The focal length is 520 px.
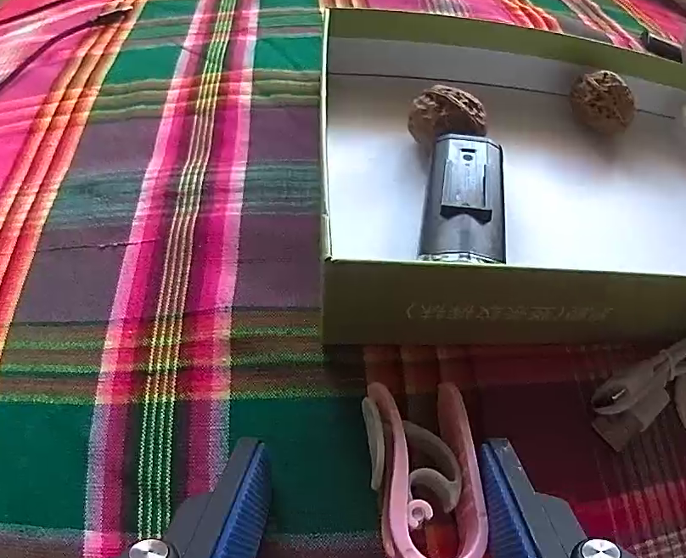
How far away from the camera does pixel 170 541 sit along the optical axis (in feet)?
0.258

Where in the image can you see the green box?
(584, 310)

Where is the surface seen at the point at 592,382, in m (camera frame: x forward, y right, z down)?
(0.142, 0.075, 0.030)

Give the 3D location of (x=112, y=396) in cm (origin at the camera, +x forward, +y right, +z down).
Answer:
(13.3, -6.5, 3.1)

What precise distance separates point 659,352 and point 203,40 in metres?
0.258

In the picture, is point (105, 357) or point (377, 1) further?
point (377, 1)

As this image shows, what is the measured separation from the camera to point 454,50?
0.725 ft

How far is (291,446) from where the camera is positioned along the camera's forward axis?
0.128 meters

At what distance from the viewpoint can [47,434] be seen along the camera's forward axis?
0.409 ft

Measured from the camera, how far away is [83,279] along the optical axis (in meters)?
0.157

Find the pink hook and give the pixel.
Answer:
(430, 497)

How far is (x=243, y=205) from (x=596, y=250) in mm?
127

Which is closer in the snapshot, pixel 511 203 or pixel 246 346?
pixel 246 346

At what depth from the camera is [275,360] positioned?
143 millimetres

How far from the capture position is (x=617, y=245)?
0.177 m

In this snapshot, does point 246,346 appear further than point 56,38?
No

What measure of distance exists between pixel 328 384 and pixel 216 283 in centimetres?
4.8

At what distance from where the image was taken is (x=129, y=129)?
205 millimetres

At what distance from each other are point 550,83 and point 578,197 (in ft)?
0.250
